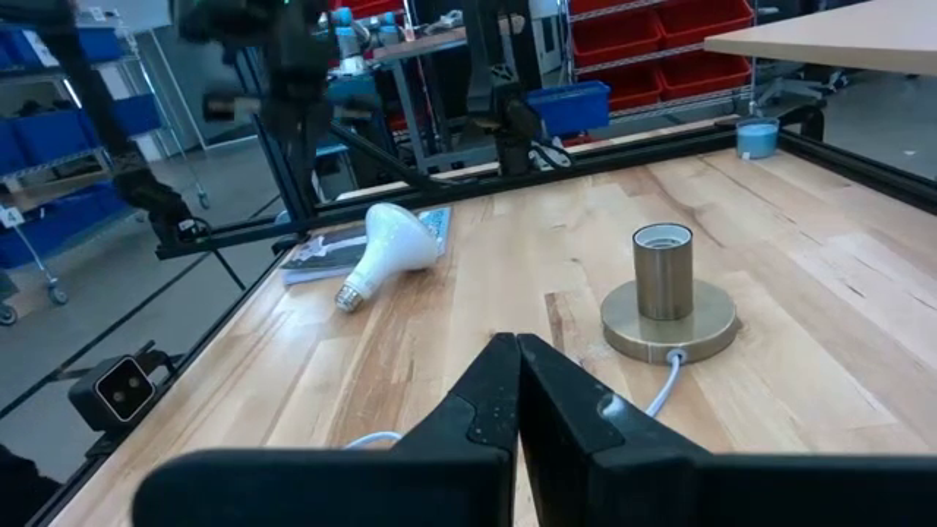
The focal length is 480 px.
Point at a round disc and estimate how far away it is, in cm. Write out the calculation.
Pixel: (641, 337)
Edge pixels: (604, 323), (737, 320)
Size in pixels = √((737 − 604)² + (323 − 320)²) = 133 px
Physical size ≈ 8.8 cm
Distance from the camera = focal length × physical size / size in pixels = 480 × 8.8 / 133 = 31.8 cm
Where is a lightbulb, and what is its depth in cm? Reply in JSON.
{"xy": [401, 249], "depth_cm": 49.2}
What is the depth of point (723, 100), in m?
2.598
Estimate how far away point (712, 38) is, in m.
0.848
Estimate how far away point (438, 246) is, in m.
0.526
